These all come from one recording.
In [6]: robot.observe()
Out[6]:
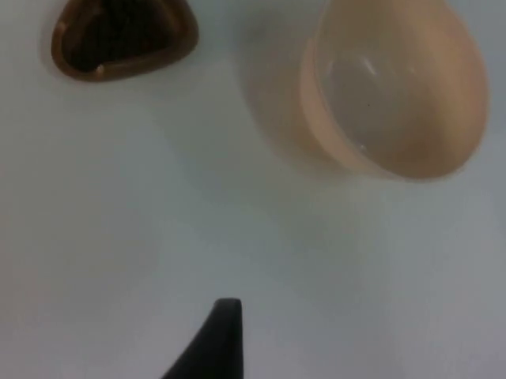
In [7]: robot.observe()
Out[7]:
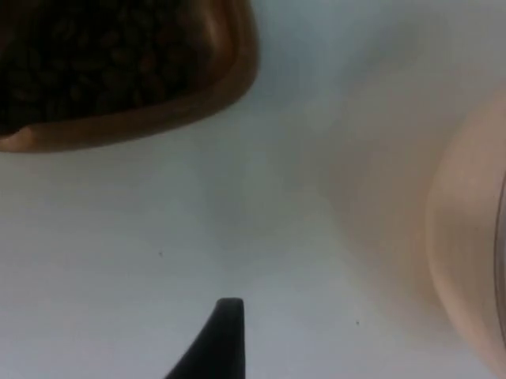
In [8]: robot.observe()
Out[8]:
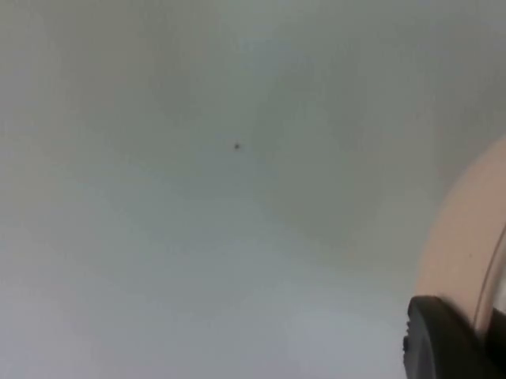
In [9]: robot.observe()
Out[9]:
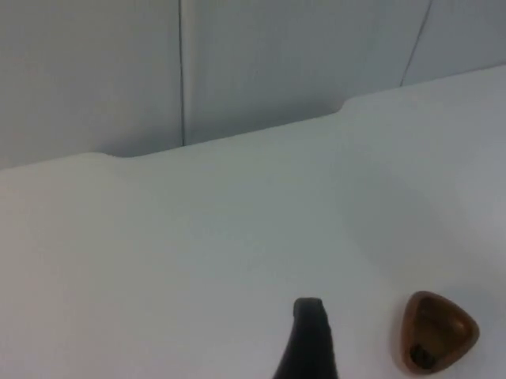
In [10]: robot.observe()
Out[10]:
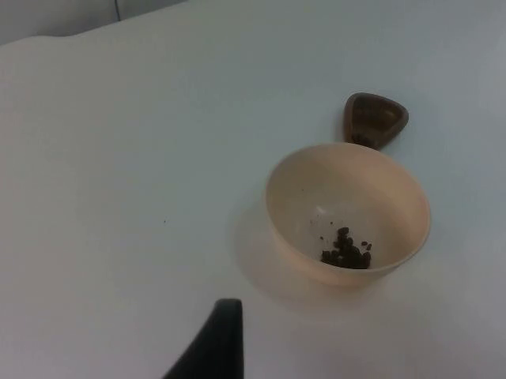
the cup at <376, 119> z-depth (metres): 0.583
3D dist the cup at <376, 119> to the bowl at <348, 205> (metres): 0.141
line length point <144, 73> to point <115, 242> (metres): 0.274
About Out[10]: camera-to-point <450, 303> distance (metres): 0.440
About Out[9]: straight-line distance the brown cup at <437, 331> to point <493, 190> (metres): 0.277
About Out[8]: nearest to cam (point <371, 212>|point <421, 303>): point <421, 303>
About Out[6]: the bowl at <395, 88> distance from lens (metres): 0.393
